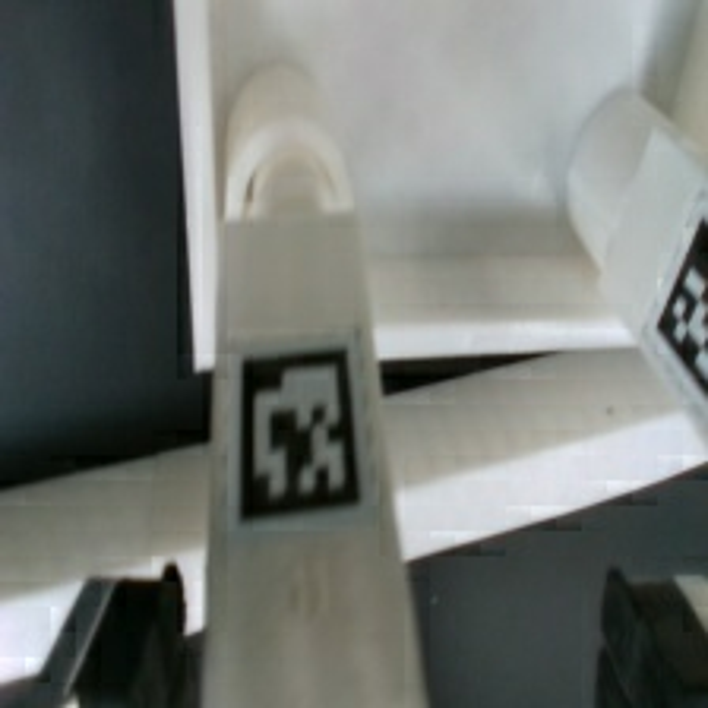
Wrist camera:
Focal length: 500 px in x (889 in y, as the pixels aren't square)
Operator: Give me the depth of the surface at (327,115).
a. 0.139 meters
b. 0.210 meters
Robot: a.
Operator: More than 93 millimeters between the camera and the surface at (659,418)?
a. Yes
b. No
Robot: a.
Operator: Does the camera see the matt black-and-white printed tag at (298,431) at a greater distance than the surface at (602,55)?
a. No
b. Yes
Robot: a.
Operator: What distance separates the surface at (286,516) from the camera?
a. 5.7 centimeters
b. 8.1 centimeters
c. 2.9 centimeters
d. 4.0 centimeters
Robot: b.
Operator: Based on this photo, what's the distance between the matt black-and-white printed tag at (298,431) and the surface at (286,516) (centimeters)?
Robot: 1.0 centimeters
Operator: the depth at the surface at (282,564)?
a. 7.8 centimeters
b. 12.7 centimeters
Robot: a.
